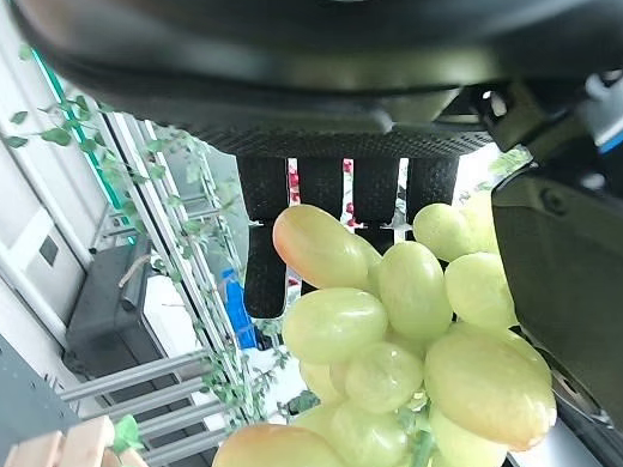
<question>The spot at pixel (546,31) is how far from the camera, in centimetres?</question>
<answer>It's 5 centimetres away.</answer>
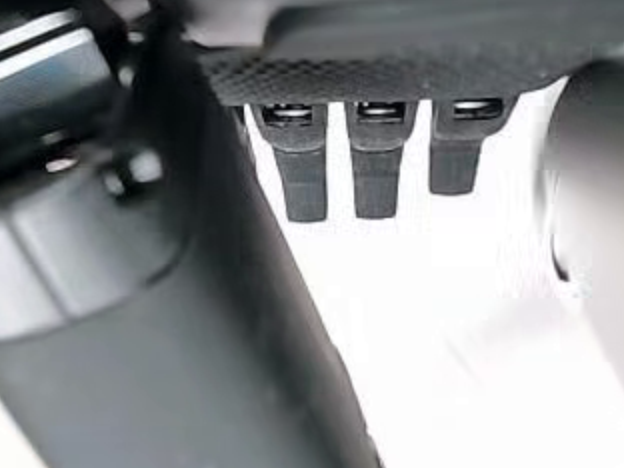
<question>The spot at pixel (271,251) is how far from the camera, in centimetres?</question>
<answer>It's 7 centimetres away.</answer>
